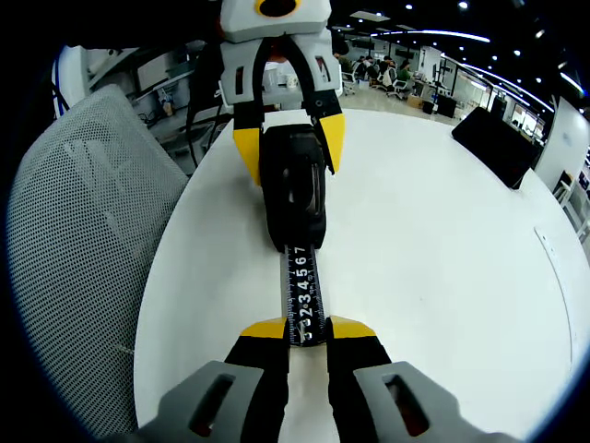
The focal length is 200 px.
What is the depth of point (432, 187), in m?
0.217
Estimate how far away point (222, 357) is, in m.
0.104
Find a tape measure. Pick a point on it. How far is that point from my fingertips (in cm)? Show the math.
Where the fingertips would meet: at (307, 316), depth ≈ 12.5 cm
Tape measure: at (306, 317), depth ≈ 11.0 cm
Ahead = object depth - fingertip depth = 11.0 - 12.5 = -1.5 cm
Right of the fingertips ≈ -0.1 cm
Down from the fingertips ≈ -0.6 cm
Straight-line distance = sqrt(ahead^2 + right^2 + down^2) = sqrt((-1.5)^2 + (-0.1)^2 + (-0.6)^2) = 1.6 cm
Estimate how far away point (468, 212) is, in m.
0.186
